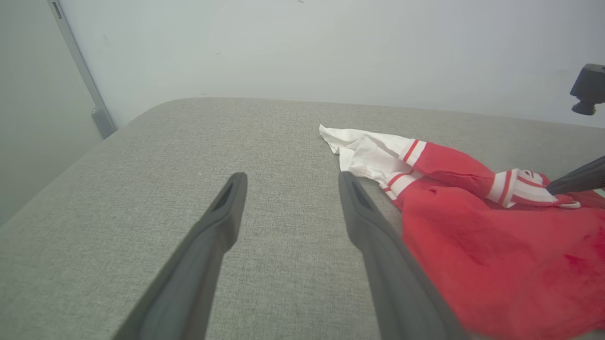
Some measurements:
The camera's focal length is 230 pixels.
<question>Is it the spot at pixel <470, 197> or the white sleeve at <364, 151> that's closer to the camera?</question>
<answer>spot at pixel <470, 197></answer>
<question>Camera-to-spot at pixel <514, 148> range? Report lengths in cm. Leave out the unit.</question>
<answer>32.0</answer>
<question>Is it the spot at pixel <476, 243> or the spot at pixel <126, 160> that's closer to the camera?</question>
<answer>spot at pixel <476, 243></answer>
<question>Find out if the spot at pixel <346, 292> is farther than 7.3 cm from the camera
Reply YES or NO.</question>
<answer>YES.</answer>
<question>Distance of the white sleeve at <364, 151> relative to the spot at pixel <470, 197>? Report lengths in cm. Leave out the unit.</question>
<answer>10.4</answer>
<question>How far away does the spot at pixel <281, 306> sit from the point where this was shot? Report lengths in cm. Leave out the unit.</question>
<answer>16.5</answer>
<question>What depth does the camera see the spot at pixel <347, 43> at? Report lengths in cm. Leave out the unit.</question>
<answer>53.3</answer>
